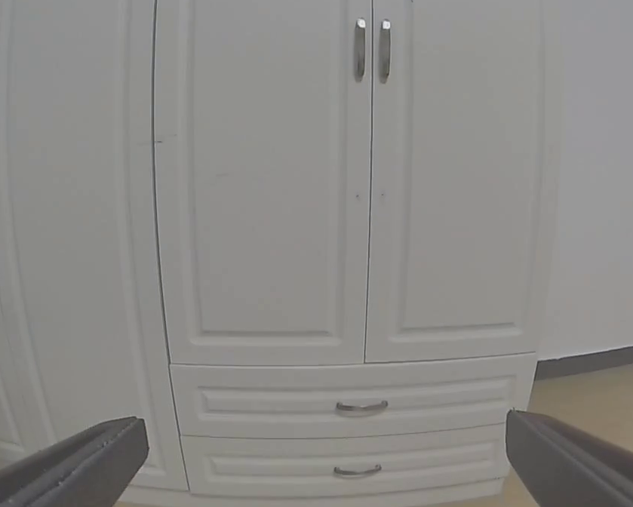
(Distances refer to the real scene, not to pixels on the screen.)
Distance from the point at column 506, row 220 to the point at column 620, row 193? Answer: ~96.8 cm
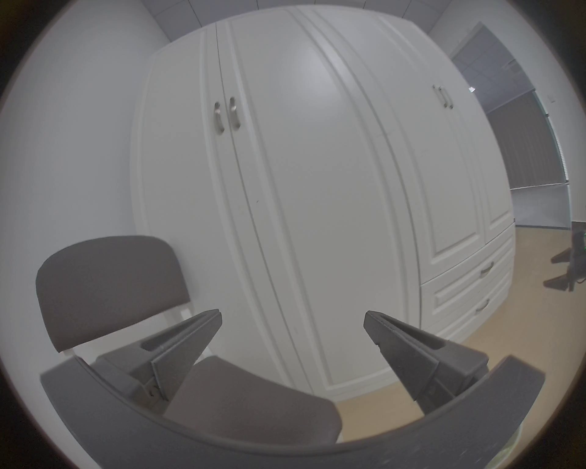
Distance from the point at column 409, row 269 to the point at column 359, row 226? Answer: ~19.7 cm
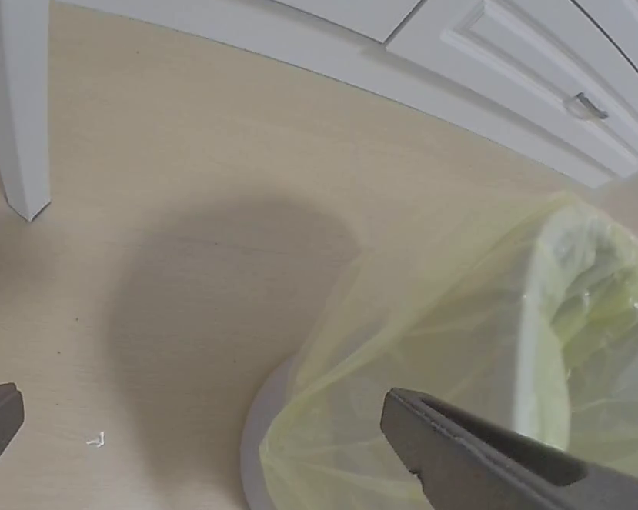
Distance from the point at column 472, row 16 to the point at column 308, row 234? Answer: ~32.0 cm
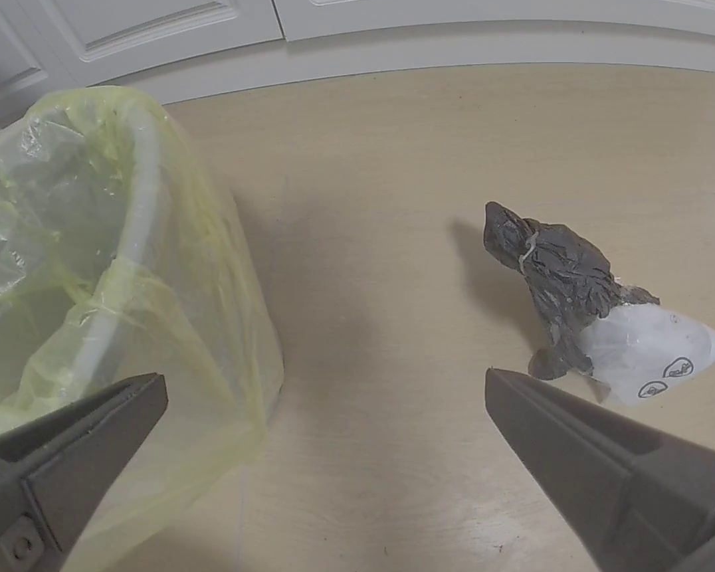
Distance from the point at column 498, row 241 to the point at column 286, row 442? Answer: ~24.2 cm
